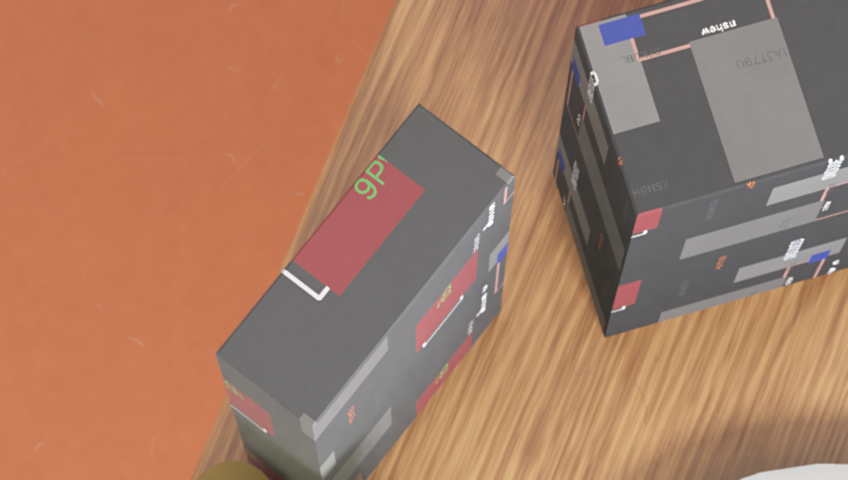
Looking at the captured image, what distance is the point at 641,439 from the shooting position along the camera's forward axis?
1.13 meters

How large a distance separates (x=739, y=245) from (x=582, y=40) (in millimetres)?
109

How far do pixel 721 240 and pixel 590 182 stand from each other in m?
0.05

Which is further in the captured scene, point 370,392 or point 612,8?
point 612,8

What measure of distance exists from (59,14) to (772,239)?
1.12 metres

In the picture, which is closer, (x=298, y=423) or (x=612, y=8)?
(x=298, y=423)

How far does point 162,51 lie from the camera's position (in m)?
2.11

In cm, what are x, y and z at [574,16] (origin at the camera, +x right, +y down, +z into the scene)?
(5.4, -8.1, 116.9)

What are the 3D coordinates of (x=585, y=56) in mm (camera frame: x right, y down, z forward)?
(49, -56, 982)

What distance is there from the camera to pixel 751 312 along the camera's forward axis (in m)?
1.14

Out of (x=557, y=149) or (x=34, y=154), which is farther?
(x=34, y=154)

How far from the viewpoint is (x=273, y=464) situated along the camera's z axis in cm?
108.7

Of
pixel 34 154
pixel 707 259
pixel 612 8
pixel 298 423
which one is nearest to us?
pixel 298 423

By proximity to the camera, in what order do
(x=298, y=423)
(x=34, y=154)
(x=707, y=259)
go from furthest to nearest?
(x=34, y=154)
(x=707, y=259)
(x=298, y=423)

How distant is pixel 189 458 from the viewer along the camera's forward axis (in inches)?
80.46

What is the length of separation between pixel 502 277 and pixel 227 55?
1038mm

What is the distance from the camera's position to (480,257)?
3.314ft

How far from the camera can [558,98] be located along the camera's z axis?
3.813 feet

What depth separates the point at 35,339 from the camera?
2.06 metres

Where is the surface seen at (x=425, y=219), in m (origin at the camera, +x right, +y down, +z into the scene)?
(0.000, -0.006, 0.957)

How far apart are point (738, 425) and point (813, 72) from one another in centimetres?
19.3

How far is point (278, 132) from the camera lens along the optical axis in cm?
209.4

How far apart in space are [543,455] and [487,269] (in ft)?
0.37
